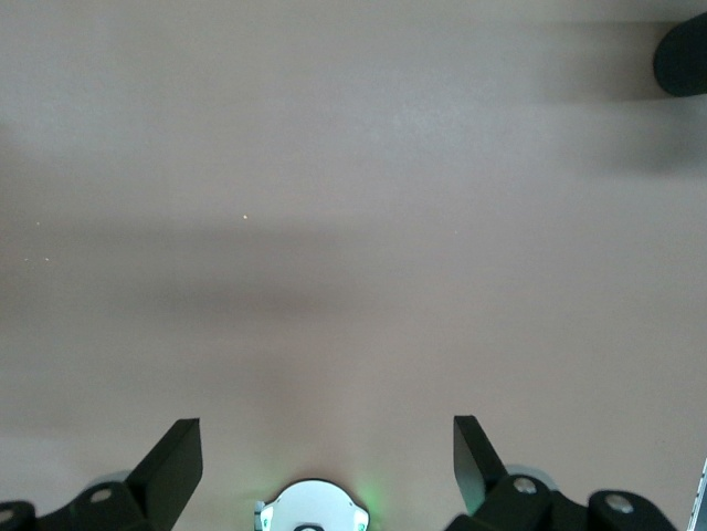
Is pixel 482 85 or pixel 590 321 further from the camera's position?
pixel 590 321

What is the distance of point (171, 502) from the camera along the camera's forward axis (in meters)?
0.125

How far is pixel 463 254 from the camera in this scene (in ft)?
2.113

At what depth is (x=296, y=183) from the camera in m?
0.623

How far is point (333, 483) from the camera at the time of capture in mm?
741

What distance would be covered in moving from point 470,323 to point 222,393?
41.8 centimetres

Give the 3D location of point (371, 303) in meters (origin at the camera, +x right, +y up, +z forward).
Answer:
(0.024, -0.056, 0.664)

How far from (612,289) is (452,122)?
0.356 m

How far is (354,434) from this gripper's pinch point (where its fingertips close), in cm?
59.7

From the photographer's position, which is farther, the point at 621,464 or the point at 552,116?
the point at 621,464

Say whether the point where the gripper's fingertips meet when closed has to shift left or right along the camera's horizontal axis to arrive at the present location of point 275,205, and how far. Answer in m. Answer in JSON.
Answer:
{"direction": "left", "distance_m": 0.108}

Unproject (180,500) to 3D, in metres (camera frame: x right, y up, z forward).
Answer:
(-0.054, -0.072, 0.131)

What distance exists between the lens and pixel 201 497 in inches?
29.63

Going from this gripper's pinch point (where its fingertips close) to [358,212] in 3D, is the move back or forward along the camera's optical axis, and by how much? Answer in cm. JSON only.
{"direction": "forward", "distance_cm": 46.8}

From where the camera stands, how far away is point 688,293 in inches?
25.69

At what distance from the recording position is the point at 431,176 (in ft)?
2.028

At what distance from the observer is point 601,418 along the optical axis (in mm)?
705

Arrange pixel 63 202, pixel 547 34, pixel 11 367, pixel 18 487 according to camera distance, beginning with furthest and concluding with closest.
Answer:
pixel 18 487 > pixel 11 367 > pixel 63 202 > pixel 547 34

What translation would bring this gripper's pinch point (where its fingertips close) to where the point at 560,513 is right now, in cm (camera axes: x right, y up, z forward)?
(5.9, 0.2, -6.4)

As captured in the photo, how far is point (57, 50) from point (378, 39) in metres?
0.442

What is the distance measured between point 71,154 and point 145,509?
0.662 m

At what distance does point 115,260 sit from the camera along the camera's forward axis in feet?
2.144

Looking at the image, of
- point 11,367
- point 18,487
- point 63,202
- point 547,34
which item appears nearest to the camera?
point 547,34

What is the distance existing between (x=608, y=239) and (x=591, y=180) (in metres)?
0.093

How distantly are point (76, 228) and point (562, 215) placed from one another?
2.392ft

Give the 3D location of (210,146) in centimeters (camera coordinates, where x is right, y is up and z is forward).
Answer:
(-20.9, 17.3, 61.2)

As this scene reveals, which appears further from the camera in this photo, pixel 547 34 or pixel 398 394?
pixel 398 394
